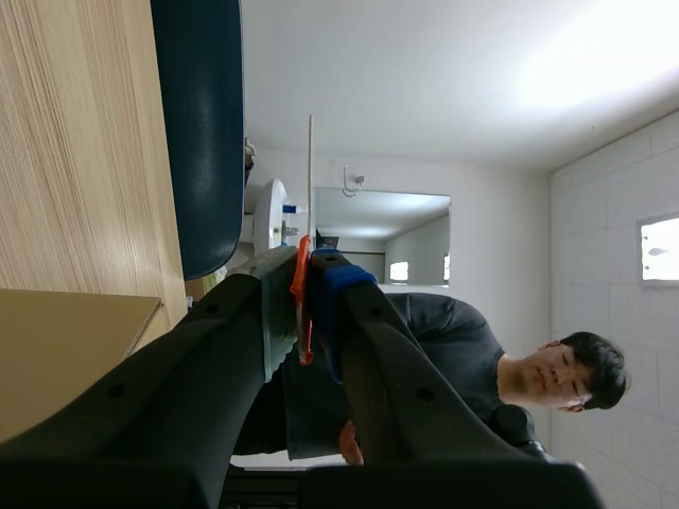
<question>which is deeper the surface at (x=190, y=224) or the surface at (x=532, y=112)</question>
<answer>the surface at (x=532, y=112)</answer>
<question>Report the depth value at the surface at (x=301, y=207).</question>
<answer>272.1 cm</answer>
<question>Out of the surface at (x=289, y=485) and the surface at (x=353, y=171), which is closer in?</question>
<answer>the surface at (x=289, y=485)</answer>
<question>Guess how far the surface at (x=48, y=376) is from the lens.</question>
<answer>15.6 cm</answer>
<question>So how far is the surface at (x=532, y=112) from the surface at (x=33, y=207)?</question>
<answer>220.1 cm</answer>
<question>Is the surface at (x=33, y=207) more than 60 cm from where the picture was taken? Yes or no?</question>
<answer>no</answer>
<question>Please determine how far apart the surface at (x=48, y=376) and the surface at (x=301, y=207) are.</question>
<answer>259.3 cm</answer>
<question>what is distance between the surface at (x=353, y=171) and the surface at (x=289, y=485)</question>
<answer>219.2 cm</answer>
